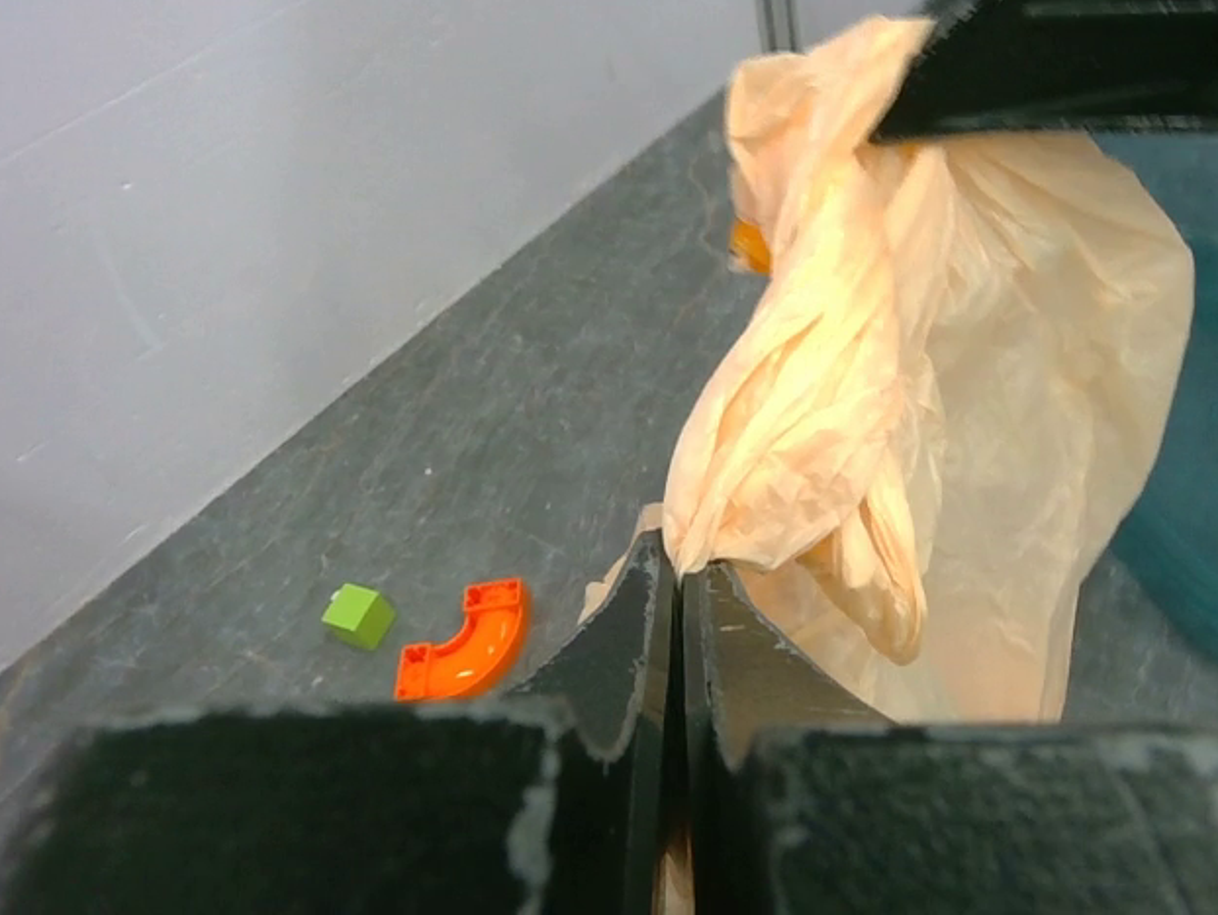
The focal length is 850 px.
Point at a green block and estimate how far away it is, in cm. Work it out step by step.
Location: (359, 612)
Edges: (331, 602), (387, 630)
Span in pixels = √((387 − 331)² + (630 − 602)²) = 63 px
Physical span ≈ 3.4 cm
Depth = focal length × physical span ÷ span in pixels = 850 × 3.4 ÷ 63 = 45.9 cm
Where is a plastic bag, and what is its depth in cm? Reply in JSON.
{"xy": [919, 445], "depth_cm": 17.5}
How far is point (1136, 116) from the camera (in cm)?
17.4
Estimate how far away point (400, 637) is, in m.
0.477
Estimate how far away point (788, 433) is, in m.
0.133
